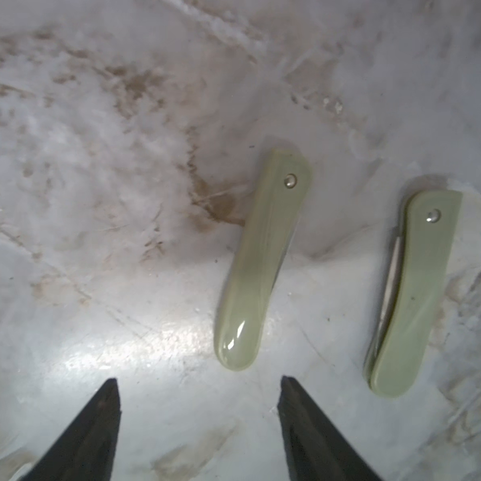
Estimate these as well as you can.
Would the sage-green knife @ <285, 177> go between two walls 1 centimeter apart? No.
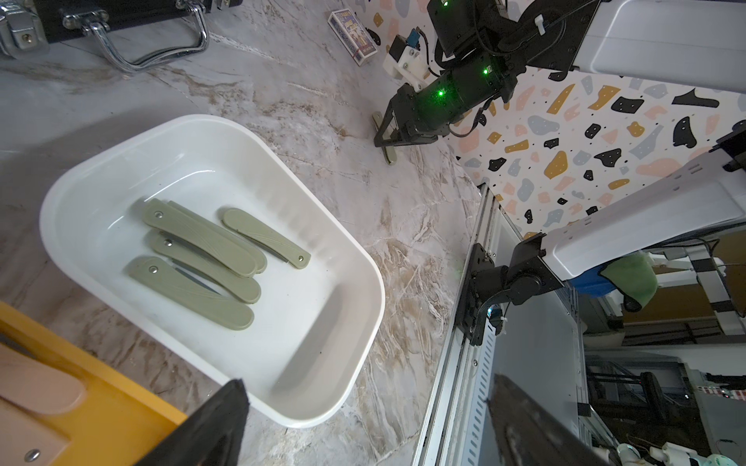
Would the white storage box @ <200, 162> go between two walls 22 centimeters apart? Yes.
